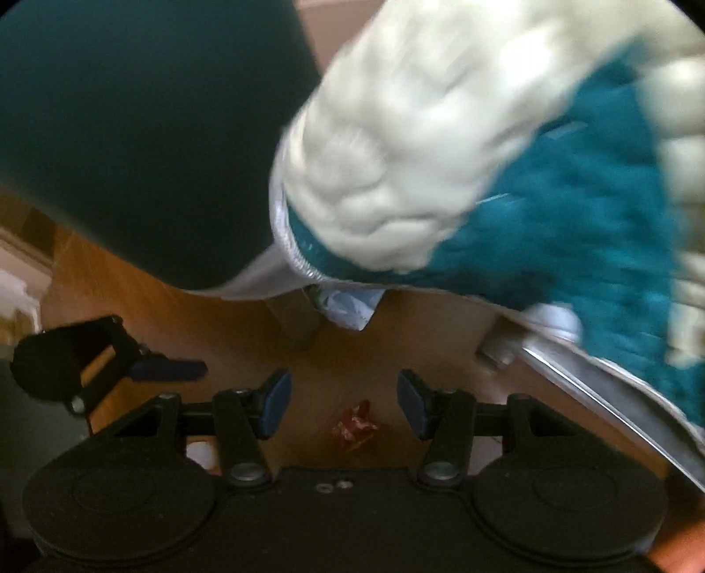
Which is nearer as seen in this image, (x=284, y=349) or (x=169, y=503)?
(x=169, y=503)

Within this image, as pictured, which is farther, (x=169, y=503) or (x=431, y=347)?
(x=431, y=347)

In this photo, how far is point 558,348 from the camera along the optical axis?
231mm

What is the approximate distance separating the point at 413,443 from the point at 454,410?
10.35 inches

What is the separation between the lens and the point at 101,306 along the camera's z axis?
0.56 metres

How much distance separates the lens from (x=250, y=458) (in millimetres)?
61

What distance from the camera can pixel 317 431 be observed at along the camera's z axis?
344 mm

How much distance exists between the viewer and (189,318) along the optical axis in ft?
1.53

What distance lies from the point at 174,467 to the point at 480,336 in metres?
0.33

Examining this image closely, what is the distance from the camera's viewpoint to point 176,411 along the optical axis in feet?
0.25

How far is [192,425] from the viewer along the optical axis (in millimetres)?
83

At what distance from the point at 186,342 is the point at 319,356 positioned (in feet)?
0.73

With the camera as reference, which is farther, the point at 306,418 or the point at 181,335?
the point at 181,335

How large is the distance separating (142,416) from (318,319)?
1.030ft

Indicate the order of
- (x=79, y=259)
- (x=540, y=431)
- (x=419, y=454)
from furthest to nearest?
(x=79, y=259) → (x=419, y=454) → (x=540, y=431)

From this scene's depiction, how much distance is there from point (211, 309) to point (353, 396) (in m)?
0.26

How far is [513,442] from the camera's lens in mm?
67

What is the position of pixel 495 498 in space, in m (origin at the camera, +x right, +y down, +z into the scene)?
(0.026, 0.034, 0.046)

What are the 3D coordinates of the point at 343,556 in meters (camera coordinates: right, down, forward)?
(-0.001, 0.037, 0.037)

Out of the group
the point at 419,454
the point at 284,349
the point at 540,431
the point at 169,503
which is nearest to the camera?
the point at 169,503

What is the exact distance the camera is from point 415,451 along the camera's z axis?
1.021ft

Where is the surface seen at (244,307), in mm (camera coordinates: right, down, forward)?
(-146, 7, 439)

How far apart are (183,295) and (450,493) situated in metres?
0.53
